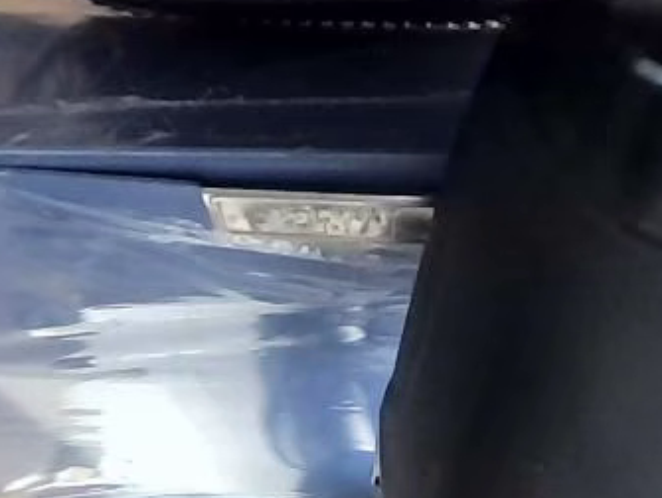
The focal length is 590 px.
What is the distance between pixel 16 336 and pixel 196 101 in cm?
8.7

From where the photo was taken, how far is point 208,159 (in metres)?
0.072

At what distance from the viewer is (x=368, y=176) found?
0.070 m

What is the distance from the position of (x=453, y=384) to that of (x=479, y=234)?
1.6 centimetres

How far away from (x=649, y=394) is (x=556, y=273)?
0.038 feet

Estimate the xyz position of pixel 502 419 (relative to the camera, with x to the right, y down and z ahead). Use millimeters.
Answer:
(16, 16, 56)

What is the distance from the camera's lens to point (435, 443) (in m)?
0.064

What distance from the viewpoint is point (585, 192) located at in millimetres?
46

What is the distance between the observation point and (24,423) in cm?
17.4

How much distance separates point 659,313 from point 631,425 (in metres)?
0.011

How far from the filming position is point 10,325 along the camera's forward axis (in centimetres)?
12.8

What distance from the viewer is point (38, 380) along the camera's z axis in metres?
0.149

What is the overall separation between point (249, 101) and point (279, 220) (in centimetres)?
1.6

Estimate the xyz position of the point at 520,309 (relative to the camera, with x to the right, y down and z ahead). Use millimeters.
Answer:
(17, 5, 53)

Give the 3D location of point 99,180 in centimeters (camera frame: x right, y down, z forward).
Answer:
(-3.0, -0.9, 7.8)

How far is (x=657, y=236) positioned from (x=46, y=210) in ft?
0.259

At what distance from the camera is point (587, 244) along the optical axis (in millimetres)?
47

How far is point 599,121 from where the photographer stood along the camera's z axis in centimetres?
4.5
